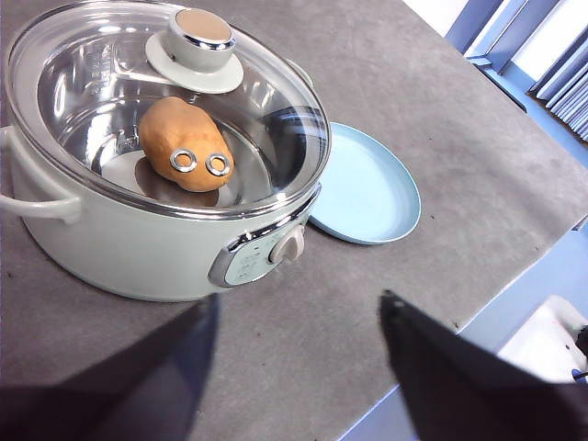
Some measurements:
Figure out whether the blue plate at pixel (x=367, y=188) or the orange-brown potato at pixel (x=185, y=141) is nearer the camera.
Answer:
orange-brown potato
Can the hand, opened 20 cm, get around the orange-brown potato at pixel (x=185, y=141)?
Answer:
yes
